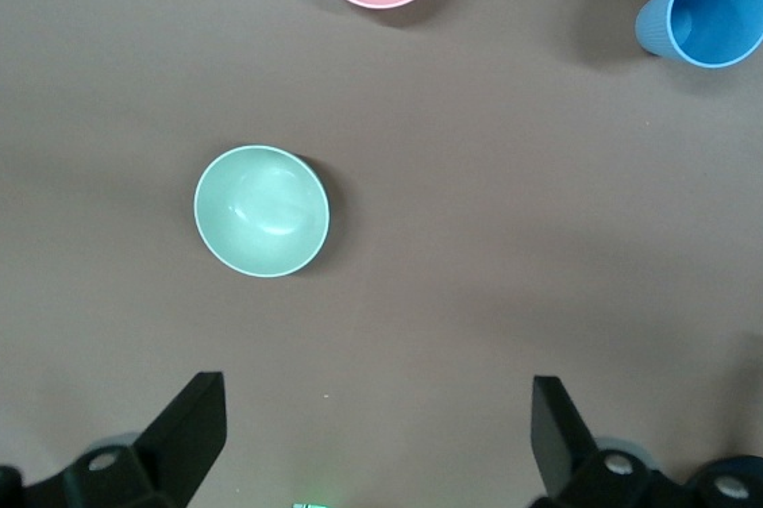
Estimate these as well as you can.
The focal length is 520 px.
The gripper needs to line up with the green bowl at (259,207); what side-to-side move does that take? Round it. Reply in plain English.

Around 16 cm left.

What's the forward offset of the green bowl from the fingertips along the tool axis? Round it. Reply in plain English.

Estimated 41 cm.

